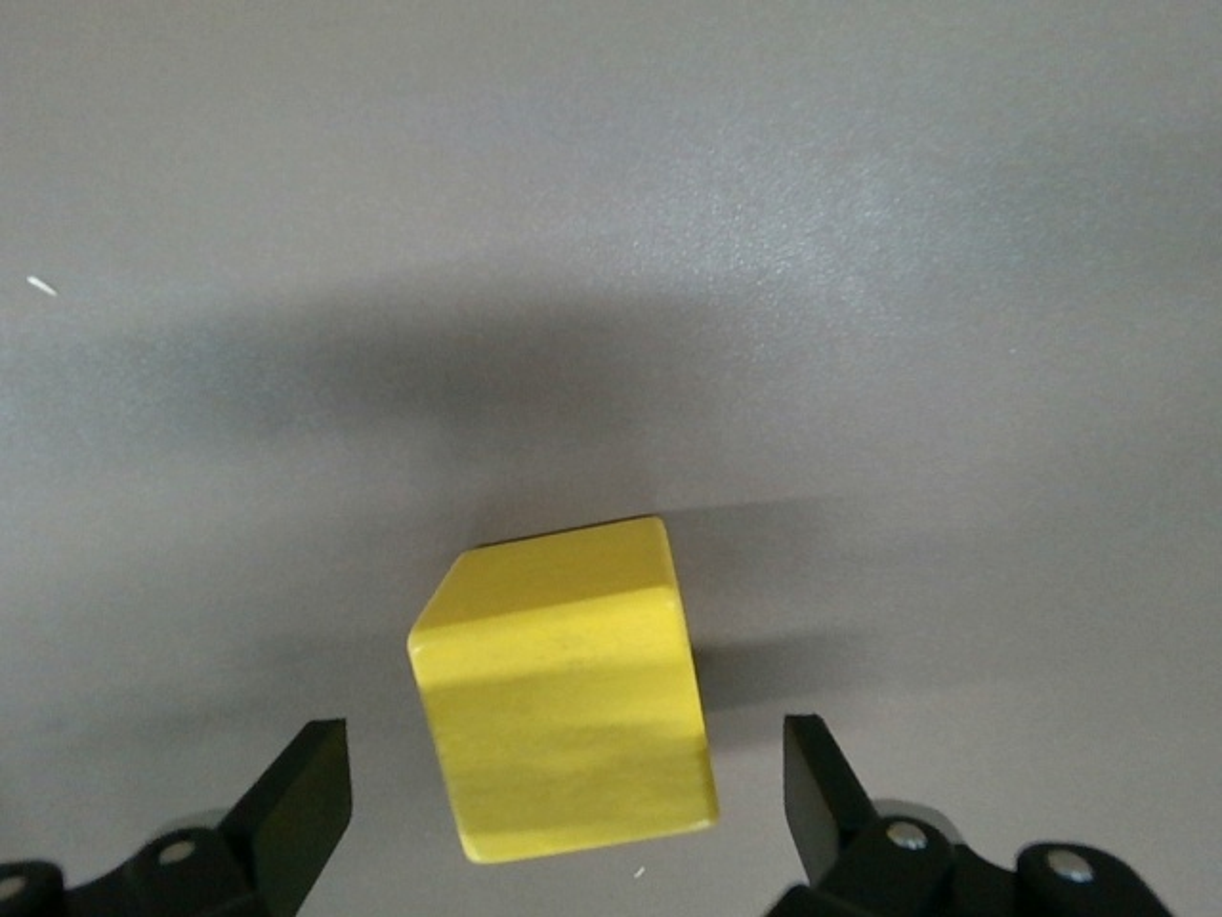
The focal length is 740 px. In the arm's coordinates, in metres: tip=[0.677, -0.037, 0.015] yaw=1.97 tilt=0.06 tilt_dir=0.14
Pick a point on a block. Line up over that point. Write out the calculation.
Block: pixel (571, 694)
Where the gripper would land: (566, 730)
Error right in the picture ≈ 0.003 m
Error up in the picture ≈ 0.022 m
Picture right, in the arm's axes = (cos(yaw), sin(yaw)) = (cos(1.97), sin(1.97)) = (-0.389, 0.921)
Picture up, in the arm's axes = (-sin(yaw), cos(yaw)) = (-0.921, -0.389)
Move = error right · picture right + error up · picture up = 0.003 · (-0.389, 0.921) + 0.022 · (-0.921, -0.389) = (-0.021, -0.006) m
Target = tip + move = (0.677, -0.037) + (-0.021, -0.006) = (0.656, -0.043) m
Distance to move = √((-0.021)² + (-0.006)²) = 0.022 m
Lined up already (within 0.02 m)? 0.022 ≥ 0.02, so no
